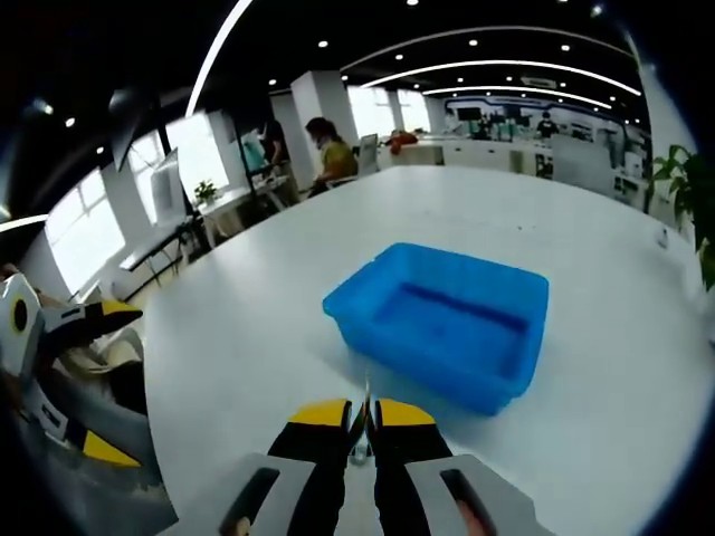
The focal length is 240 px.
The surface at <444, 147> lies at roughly 221.8 centimeters from the camera.
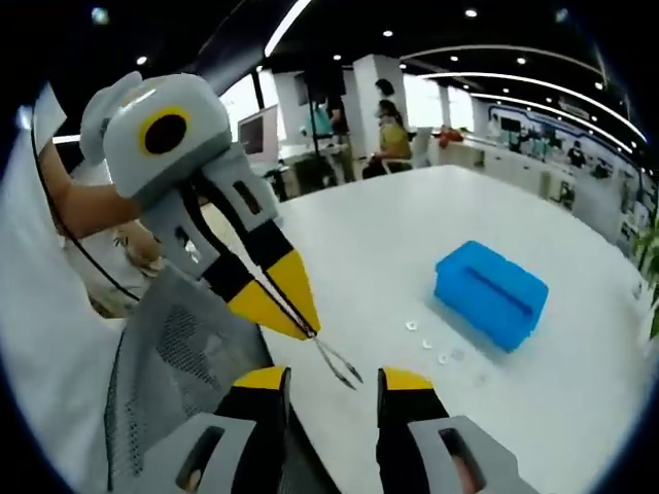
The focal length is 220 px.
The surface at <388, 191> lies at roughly 68.0 centimeters from the camera.
